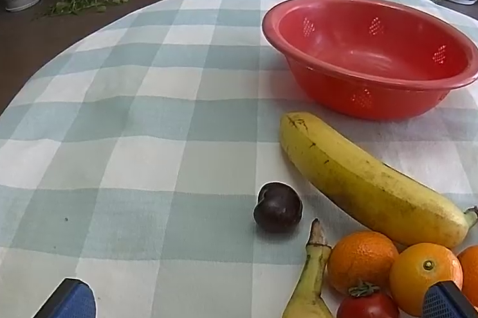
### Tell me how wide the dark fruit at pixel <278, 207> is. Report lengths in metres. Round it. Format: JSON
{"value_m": 0.03}

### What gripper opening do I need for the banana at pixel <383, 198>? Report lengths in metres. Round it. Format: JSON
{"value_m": 0.04}

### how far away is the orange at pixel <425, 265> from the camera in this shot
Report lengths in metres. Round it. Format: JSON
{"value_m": 0.17}

